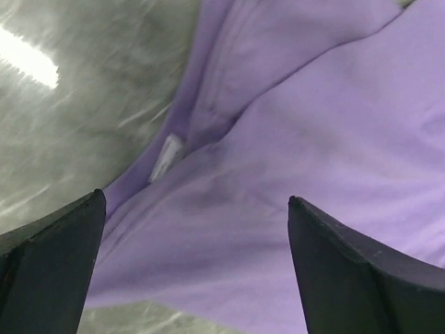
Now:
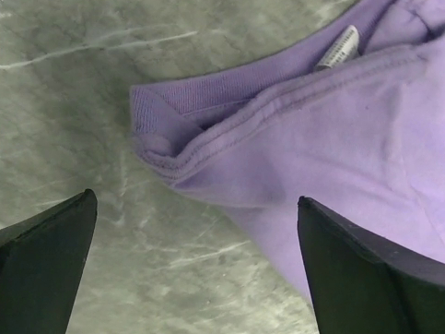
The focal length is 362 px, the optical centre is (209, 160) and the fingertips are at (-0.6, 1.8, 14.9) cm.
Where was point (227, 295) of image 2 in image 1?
out of view
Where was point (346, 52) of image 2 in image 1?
[169, 161]
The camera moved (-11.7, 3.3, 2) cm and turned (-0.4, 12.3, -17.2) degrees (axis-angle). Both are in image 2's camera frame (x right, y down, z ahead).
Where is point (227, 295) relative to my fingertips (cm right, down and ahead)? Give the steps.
Match in image 1: out of view, so can't triangulate
Estimated depth ≈ 24.3 cm
Right of the camera = (x - centre x) · depth / focal length = (227 - 209) · 24.3 / 362 = 1.2 cm
Down from the camera = (y - centre y) · depth / focal length = (295 - 160) · 24.3 / 362 = 9.1 cm
From the fingertips = (right, down, depth) - fingertips = (1.2, 9.1, 24.3) - (-0.6, 1.8, 14.9) = (1.8, 7.3, 9.4) cm
Is that point where the fingertips would close? no
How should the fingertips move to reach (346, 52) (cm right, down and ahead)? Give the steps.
Match in image 1: (169, 161)
Lens distortion: small
Corrected for the turn = (169, 161) rotated by (0.4, -12.3, 17.2) degrees = (90, 134)
Disparity in x = 90 - 346 = -256 px
Pixels from centre = 90 - 209 = -119 px
Depth = (focal length · move right - pixels from centre · move ahead) / disparity = (362 · (-11.7) - (-119) · 2) / (-256) = (-4235.4 - (-238)) / (-256) = -3997.4 / (-256) = 15.6 cm
Right of the camera = (x - centre x) · depth / focal length = (346 - 209) · 15.6 / 362 = 5.9 cm
Down from the camera = (y - centre y) · depth / focal length = (52 - 160) · 15.6 / 362 = -4.7 cm
From the fingertips = (right, down, depth) - fingertips = (5.9, -4.7, 15.6) - (-0.6, 1.8, 14.9) = (6.5, -6.5, 0.7) cm
Is that point where the fingertips would close? no
